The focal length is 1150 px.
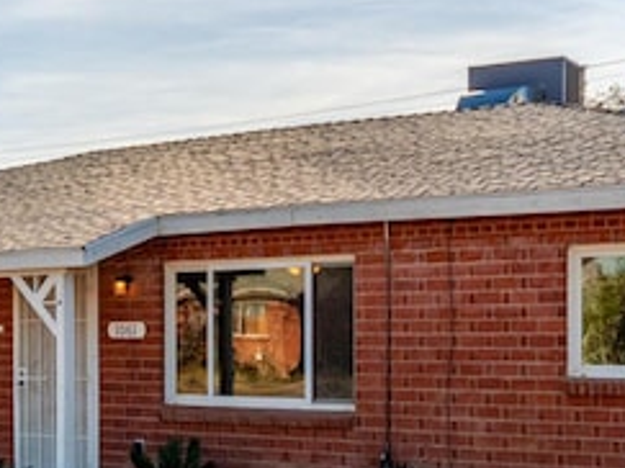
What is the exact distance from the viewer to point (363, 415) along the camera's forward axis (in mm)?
10104

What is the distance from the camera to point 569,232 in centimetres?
921

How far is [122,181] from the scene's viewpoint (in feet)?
46.3

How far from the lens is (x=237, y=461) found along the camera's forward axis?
10.8 meters

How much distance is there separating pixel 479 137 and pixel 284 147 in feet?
9.07

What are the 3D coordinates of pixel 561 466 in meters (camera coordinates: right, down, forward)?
(2.01, 1.87, 9.11)

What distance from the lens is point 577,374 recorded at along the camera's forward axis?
30.1ft

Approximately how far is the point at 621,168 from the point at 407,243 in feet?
6.21

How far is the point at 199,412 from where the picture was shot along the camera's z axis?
11084mm

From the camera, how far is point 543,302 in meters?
9.28

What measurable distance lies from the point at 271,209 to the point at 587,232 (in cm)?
284

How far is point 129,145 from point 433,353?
8.63m

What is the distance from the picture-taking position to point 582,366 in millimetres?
9196

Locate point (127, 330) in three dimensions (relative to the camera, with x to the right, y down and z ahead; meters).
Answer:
(-1.85, 0.97, 11.54)

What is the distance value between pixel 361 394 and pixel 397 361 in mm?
474

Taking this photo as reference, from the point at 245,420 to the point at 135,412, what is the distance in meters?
1.40

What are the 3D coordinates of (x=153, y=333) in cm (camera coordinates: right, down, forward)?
(-158, 99, 1142)

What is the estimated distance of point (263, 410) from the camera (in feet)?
35.3
